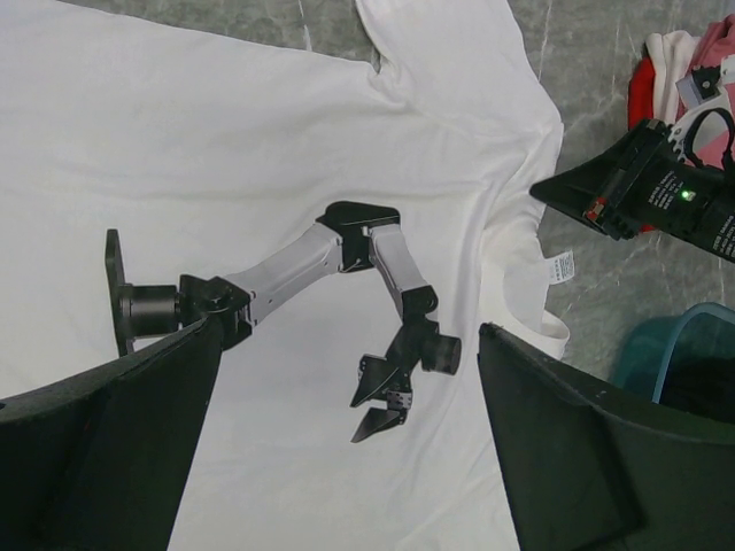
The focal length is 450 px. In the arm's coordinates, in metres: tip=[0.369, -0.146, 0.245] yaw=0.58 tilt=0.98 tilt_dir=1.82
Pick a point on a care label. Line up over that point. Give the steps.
Care label: pixel (559, 264)
Where the gripper would land: (233, 306)
Offset right in the image ≈ 0.350 m
Offset up in the image ≈ 0.045 m
Image right, in the arm's axes = (cos(yaw), sin(yaw)) = (cos(0.58), sin(0.58)) = (0.836, 0.548)
Image up, in the arm's axes = (-sin(yaw), cos(yaw)) = (-0.548, 0.836)
Move = offset right × image right + offset up × image up = 0.350 × (0.836, 0.548) + 0.045 × (-0.548, 0.836) = (0.268, 0.229) m
Target = tip + move = (0.369, -0.146) + (0.268, 0.229) = (0.637, 0.083) m
Length of the move = √(0.268² + 0.229²) = 0.353 m
Already lined up (within 0.02 m)? 0.353 ≥ 0.02, so no
